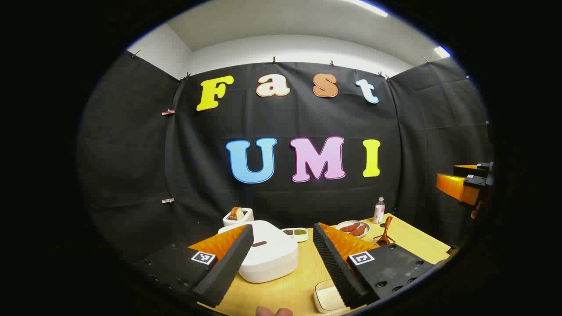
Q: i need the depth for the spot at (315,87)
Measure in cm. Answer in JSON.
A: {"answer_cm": 84.3}
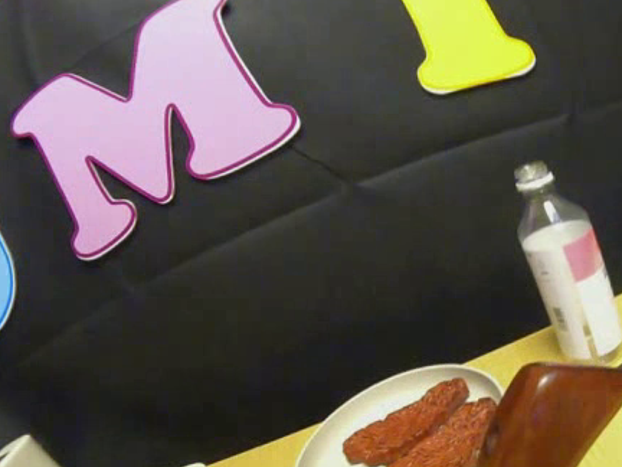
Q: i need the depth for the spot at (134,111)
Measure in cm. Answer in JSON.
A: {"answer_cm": 57.6}
